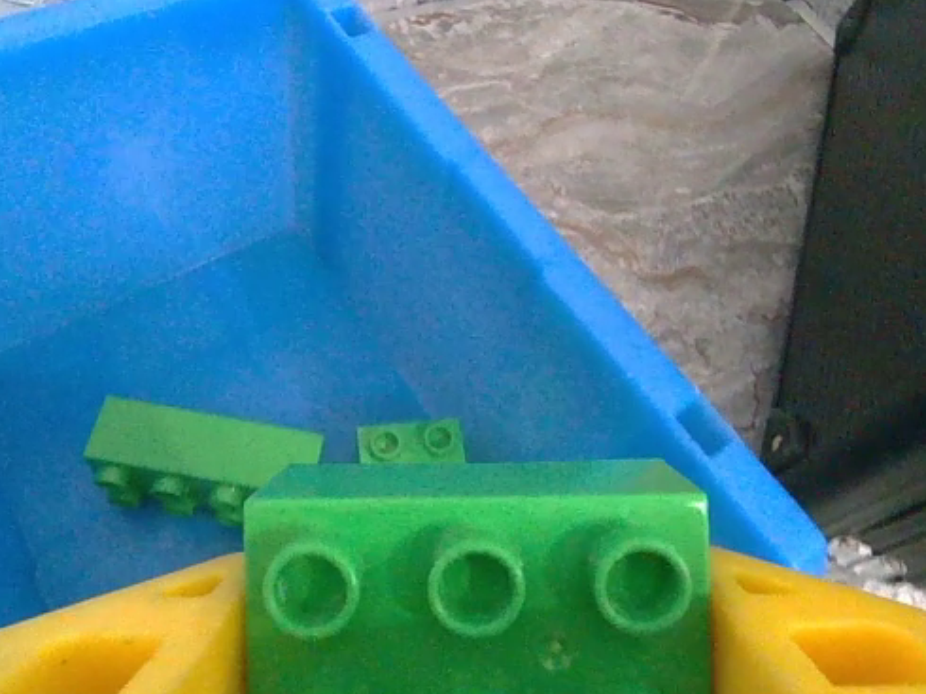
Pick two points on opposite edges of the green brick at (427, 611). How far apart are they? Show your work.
True size ≈ 4.6 cm
Edge pixels: (246, 611), (709, 611)
Size in the image = 709 - 246 = 463 px
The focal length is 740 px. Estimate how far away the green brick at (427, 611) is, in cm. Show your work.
Distance from the camera = focal length · true size / size in the image = 740 · 4.6 / 463 = 7.4 cm
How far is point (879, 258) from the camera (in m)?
0.23
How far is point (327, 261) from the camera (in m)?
0.27
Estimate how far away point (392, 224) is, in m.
0.21
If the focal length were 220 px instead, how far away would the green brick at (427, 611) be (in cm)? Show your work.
Distance from the camera = focal length · true size / size in the image = 220 · 4.6 / 463 = 2.2 cm
